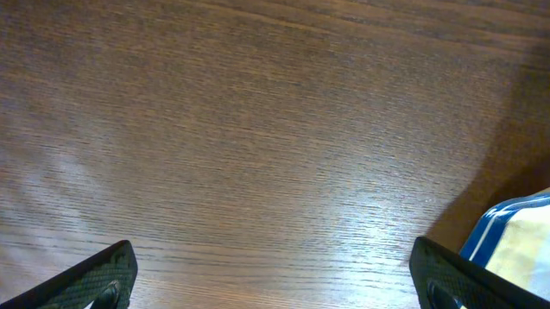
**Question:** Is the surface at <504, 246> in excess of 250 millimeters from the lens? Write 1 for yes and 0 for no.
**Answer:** 0

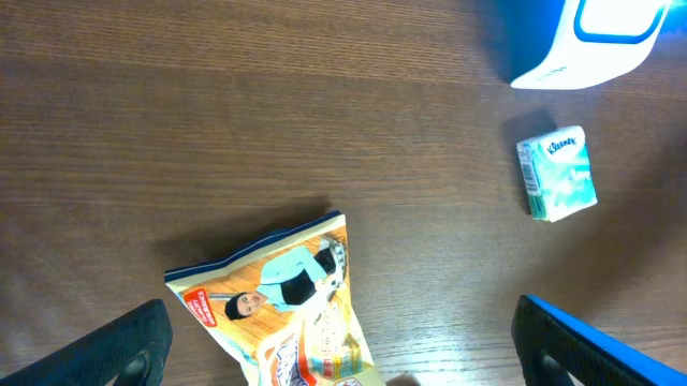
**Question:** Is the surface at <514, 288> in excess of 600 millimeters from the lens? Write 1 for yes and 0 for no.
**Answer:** 0

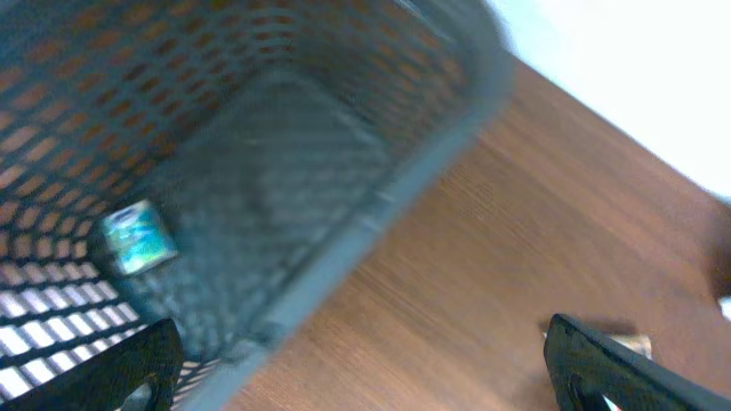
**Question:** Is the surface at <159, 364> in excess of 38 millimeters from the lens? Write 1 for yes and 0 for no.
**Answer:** 1

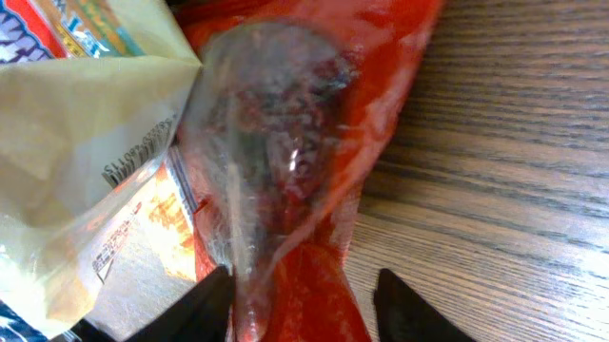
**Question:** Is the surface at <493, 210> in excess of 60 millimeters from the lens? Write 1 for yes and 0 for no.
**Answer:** 1

